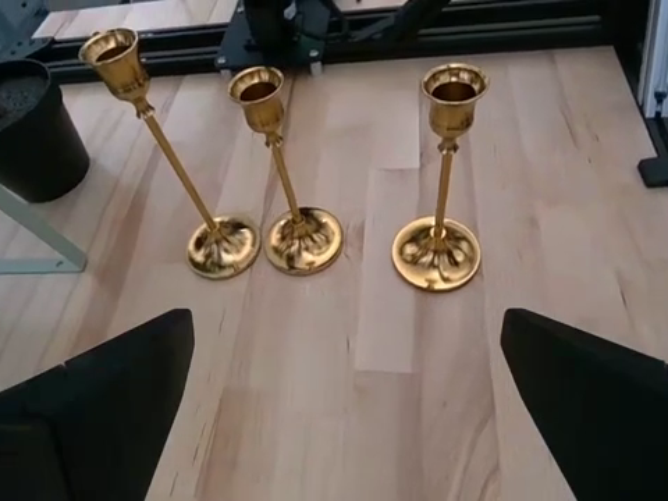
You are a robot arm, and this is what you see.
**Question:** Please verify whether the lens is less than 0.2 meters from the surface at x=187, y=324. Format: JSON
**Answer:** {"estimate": true}

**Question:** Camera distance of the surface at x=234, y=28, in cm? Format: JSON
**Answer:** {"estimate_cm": 54.1}

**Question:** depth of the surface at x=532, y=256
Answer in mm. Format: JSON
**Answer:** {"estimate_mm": 351}

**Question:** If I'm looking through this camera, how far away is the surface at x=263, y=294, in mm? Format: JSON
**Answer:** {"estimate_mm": 360}

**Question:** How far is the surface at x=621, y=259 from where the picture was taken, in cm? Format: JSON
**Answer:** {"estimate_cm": 34.2}

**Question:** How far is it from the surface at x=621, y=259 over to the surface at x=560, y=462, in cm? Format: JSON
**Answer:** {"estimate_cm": 30.4}

